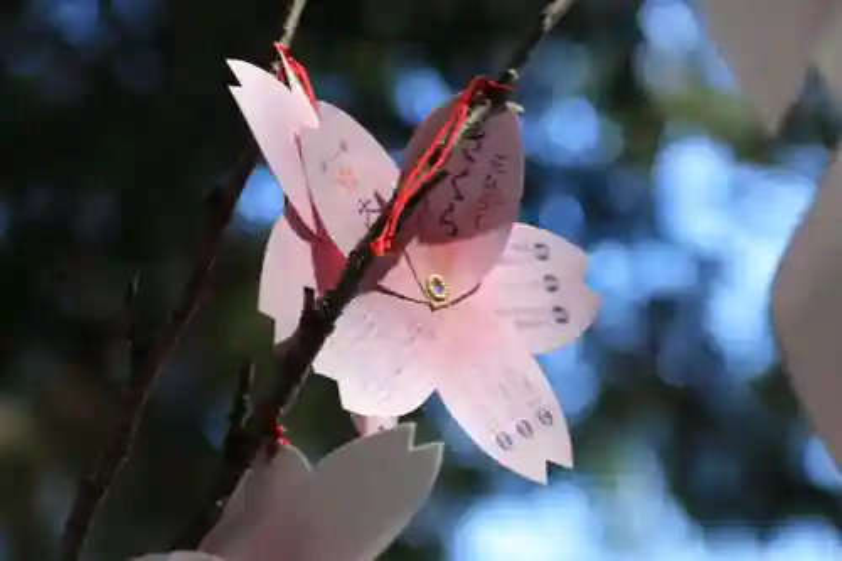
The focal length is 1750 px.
Tell me if the paper petal at (467, 204) is wider than 8 centimeters. Answer: No.
Give me the width of the red string at (428, 165), please. I need it in centimeters. Tell me briefly. Answer: The red string at (428, 165) has a width of 0.5 centimeters.
Find the depth of the thin twig at (239, 410). I need it in centimeters. Tell me briefly. Answer: The thin twig at (239, 410) sits 45.7 centimeters from the camera.
